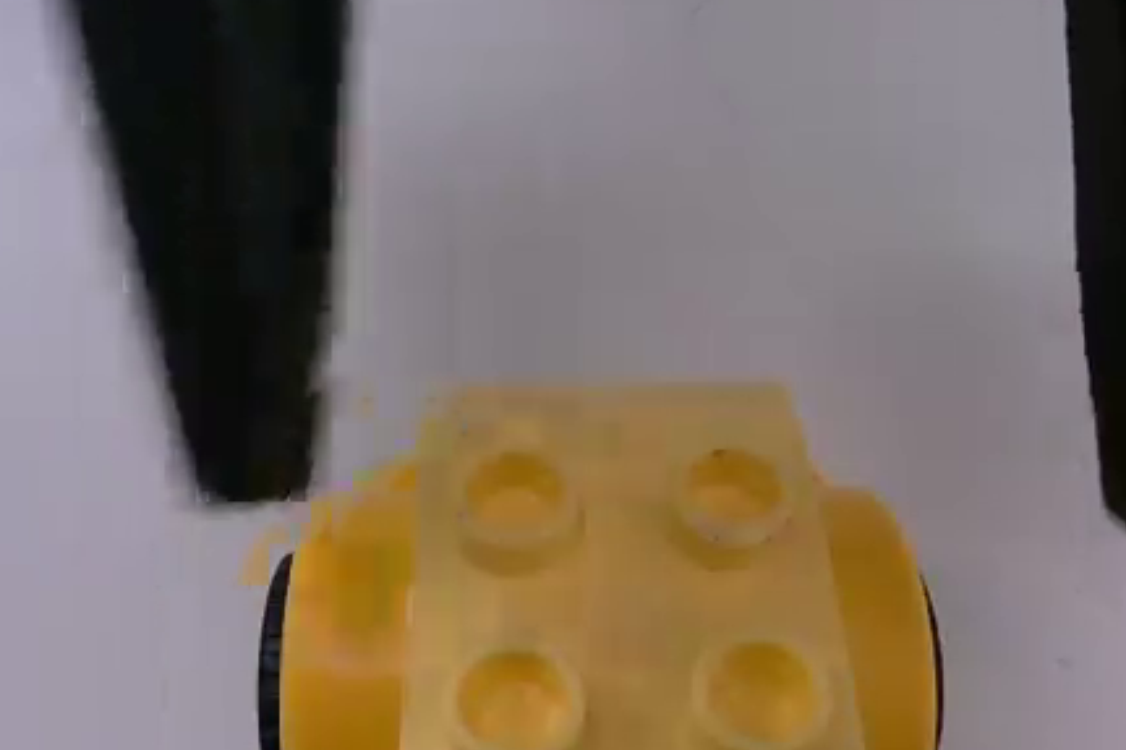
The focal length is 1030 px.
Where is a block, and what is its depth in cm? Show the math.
Pixel: (628, 672)
Endpoints: (412, 624), (840, 615)
Size in pixels = sqrt((840 - 412)^2 + (624 - 615)^2) = 428 px
Real size ≈ 3.1 cm
Depth = focal length * real size / size in pixels = 1030 * 3.1 / 428 = 7.5 cm
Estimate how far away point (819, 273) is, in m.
0.16
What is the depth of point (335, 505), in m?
0.09
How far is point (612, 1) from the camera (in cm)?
19.4
